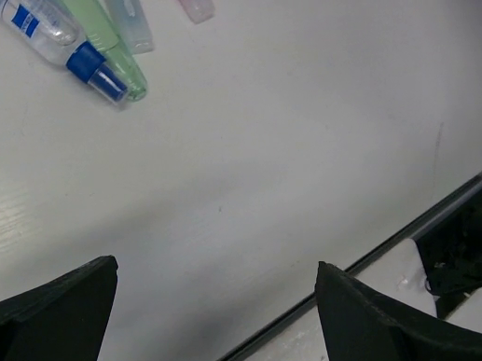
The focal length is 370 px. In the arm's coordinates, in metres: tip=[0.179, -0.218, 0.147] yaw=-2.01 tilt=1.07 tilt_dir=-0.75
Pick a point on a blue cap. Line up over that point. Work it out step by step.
Blue cap: pixel (86, 64)
Spot straight below the gripper: (131, 265)
Offset right in the picture: about -0.042 m
Offset up in the picture: about 0.129 m
Picture right, in the arm's axes = (cos(yaw), sin(yaw)) = (cos(-2.01), sin(-2.01)) = (-0.425, -0.905)
Picture up, in the arm's axes = (-sin(yaw), cos(yaw)) = (0.905, -0.425)
Move = offset right * picture right + offset up * picture up = -0.042 * (-0.425, -0.905) + 0.129 * (0.905, -0.425) = (0.135, -0.017) m
Target = tip + move = (0.179, -0.218) + (0.135, -0.017) = (0.314, -0.235) m
Length of the move = sqrt(0.135^2 + (-0.017)^2) = 0.136 m
Lined up before moving (within 0.02 m)? 0.136 >= 0.02, so no
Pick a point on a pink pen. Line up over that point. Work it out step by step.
Pink pen: pixel (198, 13)
Spot straight below the gripper: (131, 265)
Offset right in the picture: about 0.043 m
Offset up in the picture: about 0.203 m
Picture right, in the arm's axes = (cos(yaw), sin(yaw)) = (cos(-2.01), sin(-2.01)) = (-0.425, -0.905)
Picture up, in the arm's axes = (-sin(yaw), cos(yaw)) = (0.905, -0.425)
Move = offset right * picture right + offset up * picture up = 0.043 * (-0.425, -0.905) + 0.203 * (0.905, -0.425) = (0.165, -0.125) m
Target = tip + move = (0.179, -0.218) + (0.165, -0.125) = (0.344, -0.343) m
Length of the move = sqrt(0.165^2 + (-0.125)^2) = 0.207 m
Lined up before moving (within 0.02 m)? 0.207 >= 0.02, so no
